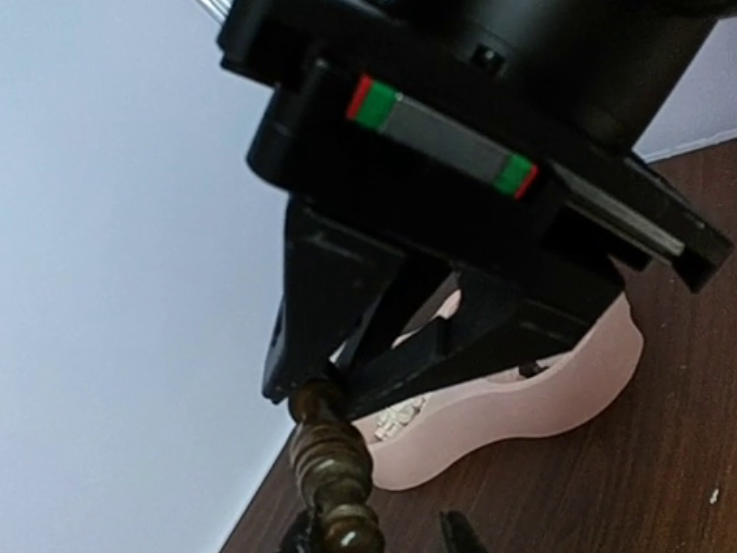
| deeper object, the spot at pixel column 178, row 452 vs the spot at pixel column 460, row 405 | the spot at pixel column 178, row 452 |
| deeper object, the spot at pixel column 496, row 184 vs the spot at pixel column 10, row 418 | the spot at pixel column 10, row 418 |
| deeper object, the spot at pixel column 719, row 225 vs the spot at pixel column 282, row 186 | the spot at pixel column 719, row 225 |
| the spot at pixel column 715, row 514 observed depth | 9.6 in |
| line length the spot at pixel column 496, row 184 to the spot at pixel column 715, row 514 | 11.6 in |
